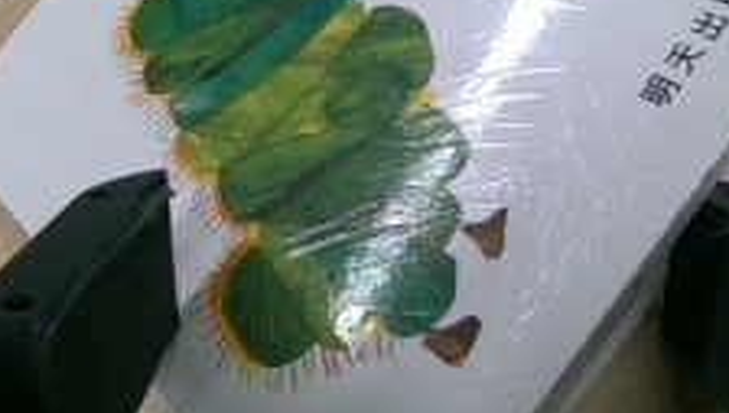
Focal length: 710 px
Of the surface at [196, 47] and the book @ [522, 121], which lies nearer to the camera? The book @ [522, 121].
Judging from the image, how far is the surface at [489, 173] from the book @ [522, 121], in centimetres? 0.8 centimetres.
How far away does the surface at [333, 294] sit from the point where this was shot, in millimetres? 87 millimetres.
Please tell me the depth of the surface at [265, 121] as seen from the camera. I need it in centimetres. 10.0 centimetres.
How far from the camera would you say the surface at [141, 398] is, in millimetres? 84 millimetres.
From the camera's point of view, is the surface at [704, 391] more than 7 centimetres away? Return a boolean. True
